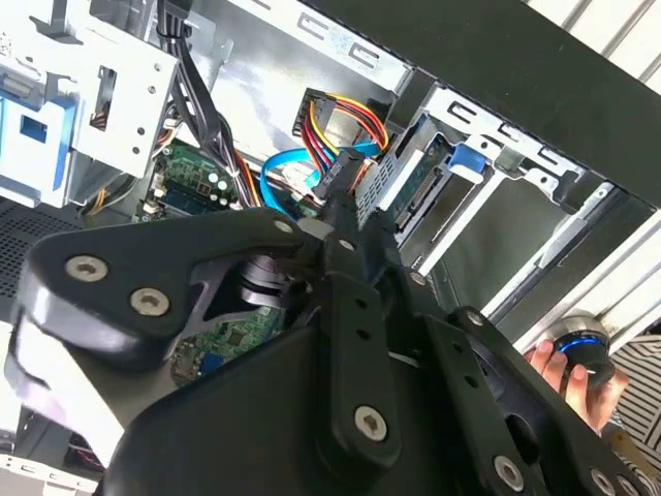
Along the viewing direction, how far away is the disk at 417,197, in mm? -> 209 mm.
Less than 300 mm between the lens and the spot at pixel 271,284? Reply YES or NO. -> YES.
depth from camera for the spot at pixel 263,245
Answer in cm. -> Close to 10.2 cm.
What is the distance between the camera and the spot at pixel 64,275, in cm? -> It's about 6.6 cm away.
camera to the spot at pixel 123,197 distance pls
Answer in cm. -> It's roughly 37.3 cm from the lens.
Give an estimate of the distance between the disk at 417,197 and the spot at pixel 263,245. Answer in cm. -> I'd say 12.6 cm.
